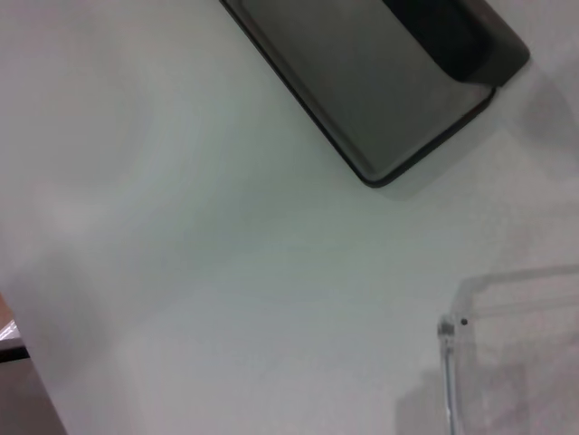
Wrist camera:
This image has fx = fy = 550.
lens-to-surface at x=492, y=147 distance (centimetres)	24.6
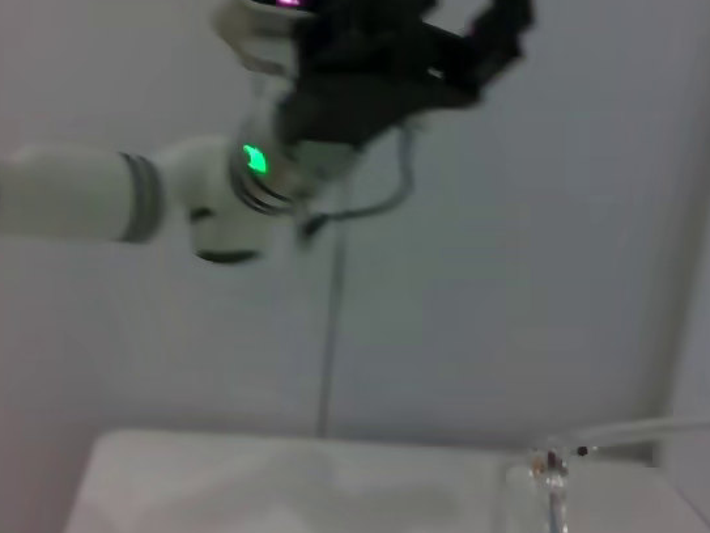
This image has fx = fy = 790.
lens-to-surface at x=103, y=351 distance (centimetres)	78.3
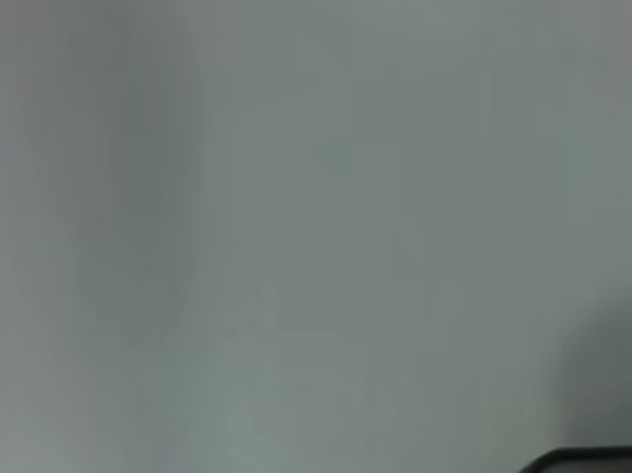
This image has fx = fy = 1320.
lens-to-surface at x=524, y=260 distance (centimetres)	24.9
